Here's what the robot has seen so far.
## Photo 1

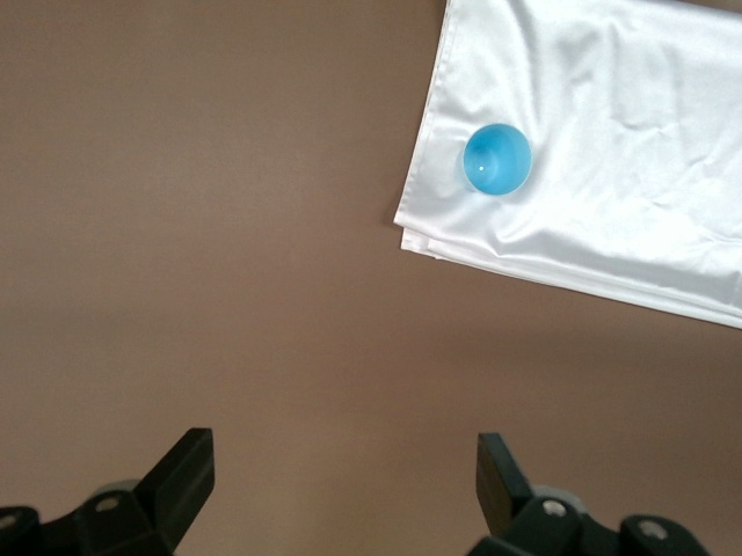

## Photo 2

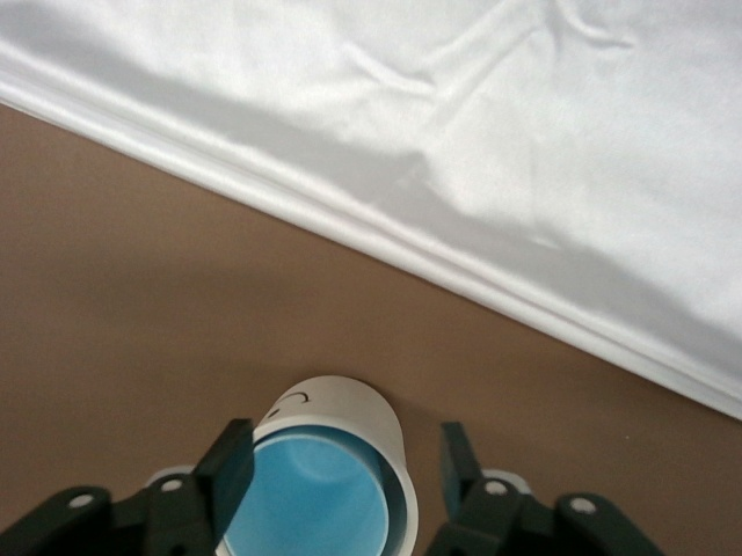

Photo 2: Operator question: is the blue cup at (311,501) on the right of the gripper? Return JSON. {"answer": false}
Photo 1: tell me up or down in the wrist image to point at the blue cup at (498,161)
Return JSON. {"answer": "up"}
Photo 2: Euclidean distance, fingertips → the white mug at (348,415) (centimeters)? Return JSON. {"answer_cm": 4}
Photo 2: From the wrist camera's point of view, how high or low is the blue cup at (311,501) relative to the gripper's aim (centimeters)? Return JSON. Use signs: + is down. {"down_cm": 5}
